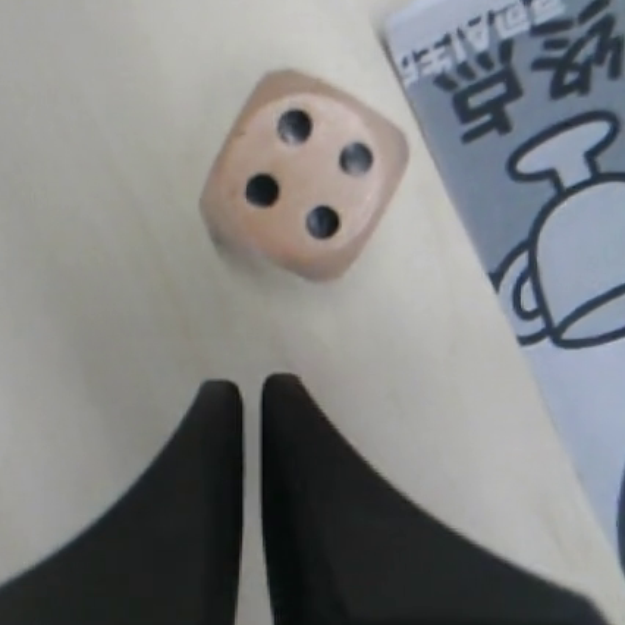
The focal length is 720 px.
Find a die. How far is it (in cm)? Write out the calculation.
Location: (308, 166)
Edges: (262, 256), (348, 94)
Size in the image = √((348 − 262)² + (256 − 94)²) = 183 px
Real size ≈ 3.0 cm
Distance from the camera = focal length × real size ÷ size in the image = 720 × 3.0 ÷ 183 = 11.8 cm
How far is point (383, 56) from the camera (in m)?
0.143
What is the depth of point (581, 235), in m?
0.145
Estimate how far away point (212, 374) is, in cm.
15.4
